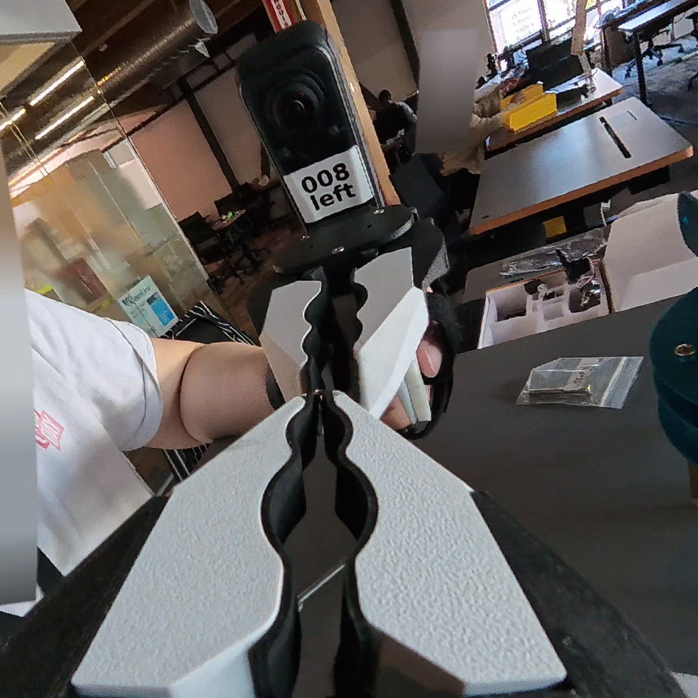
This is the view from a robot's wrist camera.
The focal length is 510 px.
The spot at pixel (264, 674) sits 2.5 in from the camera.
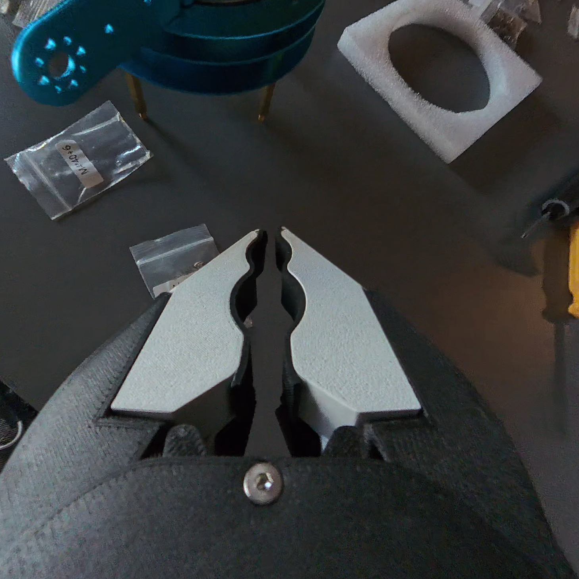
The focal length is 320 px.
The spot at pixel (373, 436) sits 2.5 in from the camera.
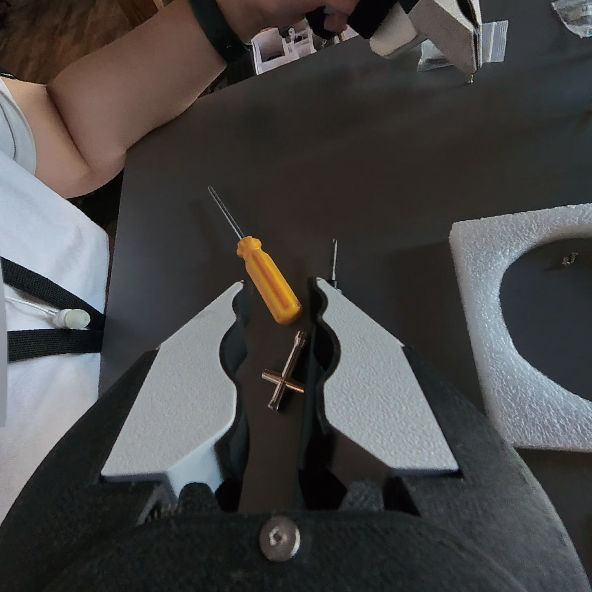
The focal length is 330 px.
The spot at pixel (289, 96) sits 12.2 in from the camera.
